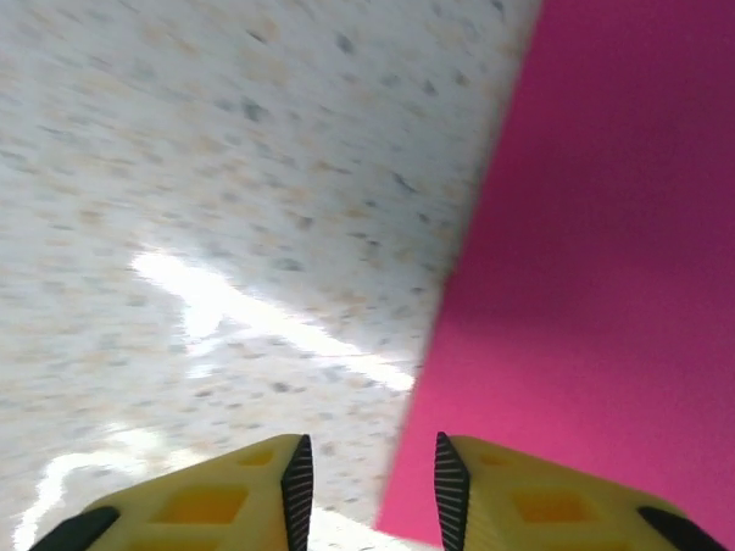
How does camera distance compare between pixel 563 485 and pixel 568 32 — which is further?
pixel 568 32

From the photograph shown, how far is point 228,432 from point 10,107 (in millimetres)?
103

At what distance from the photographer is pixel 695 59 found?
4.04 inches

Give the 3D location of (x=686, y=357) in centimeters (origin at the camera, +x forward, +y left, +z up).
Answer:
(12.4, -8.4, -2.2)

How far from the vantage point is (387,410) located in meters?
0.136

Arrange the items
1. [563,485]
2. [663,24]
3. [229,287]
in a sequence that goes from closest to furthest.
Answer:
1. [563,485]
2. [663,24]
3. [229,287]

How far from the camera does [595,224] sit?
115 millimetres

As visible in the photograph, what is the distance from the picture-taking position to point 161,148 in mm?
118

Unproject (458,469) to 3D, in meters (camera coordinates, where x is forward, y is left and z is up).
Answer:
(0.072, -0.014, -0.030)

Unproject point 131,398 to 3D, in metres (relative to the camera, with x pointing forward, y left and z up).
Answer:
(0.141, 0.071, -0.037)

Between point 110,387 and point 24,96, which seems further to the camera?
point 110,387

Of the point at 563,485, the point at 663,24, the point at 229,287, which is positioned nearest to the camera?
the point at 563,485

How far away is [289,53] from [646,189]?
8.9cm

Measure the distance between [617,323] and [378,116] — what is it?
8.0cm

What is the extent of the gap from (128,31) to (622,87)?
0.370ft

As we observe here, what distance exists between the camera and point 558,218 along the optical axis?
0.379ft

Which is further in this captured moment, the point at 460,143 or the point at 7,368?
the point at 7,368

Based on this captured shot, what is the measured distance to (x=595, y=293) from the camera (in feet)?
0.396

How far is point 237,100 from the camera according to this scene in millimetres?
113

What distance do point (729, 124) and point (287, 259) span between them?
108 millimetres

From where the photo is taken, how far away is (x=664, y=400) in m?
0.128

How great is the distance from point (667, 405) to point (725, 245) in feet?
0.149

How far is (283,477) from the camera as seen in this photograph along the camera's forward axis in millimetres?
70
